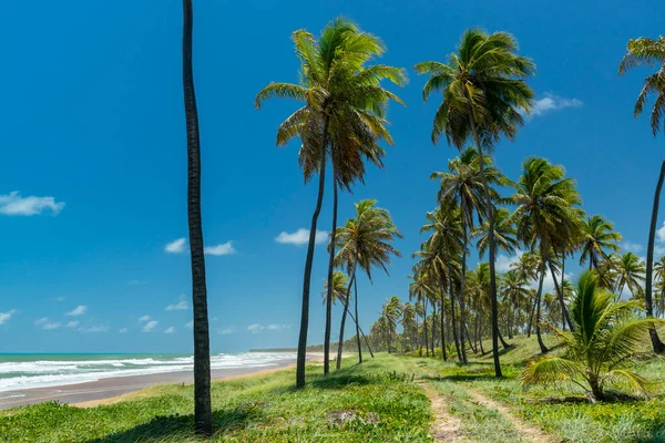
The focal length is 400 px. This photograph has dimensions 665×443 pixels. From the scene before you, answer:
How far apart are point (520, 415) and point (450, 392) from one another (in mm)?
4239

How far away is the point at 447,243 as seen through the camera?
108 feet

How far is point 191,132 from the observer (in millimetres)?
9422

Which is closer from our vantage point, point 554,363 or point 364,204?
point 554,363

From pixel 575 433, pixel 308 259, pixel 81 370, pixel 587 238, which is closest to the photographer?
pixel 575 433

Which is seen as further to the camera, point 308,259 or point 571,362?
point 308,259

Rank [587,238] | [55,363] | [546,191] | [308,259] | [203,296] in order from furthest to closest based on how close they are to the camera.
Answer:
[55,363], [587,238], [546,191], [308,259], [203,296]

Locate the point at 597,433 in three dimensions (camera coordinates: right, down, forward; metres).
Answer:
(4.00, 3.20, 6.10)

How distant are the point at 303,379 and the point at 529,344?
29.1 m

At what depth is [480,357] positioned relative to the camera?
45.4m

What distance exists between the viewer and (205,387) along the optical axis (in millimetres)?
8508

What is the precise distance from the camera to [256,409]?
32.9 ft

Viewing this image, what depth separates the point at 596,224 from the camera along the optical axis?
37.2 meters

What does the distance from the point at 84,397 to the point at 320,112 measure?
24643mm

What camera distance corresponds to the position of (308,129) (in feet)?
56.5

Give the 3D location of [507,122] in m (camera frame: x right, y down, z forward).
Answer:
(9.26, -5.26, 21.47)

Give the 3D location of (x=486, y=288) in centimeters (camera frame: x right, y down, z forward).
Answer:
(1773, 774, 4675)

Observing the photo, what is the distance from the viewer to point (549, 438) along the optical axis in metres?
6.48

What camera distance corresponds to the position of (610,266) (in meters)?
45.4

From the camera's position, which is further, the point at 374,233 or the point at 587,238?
the point at 587,238

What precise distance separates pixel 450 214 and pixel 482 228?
13.3 ft

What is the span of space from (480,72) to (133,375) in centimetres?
4629

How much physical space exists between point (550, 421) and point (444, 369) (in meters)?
17.7
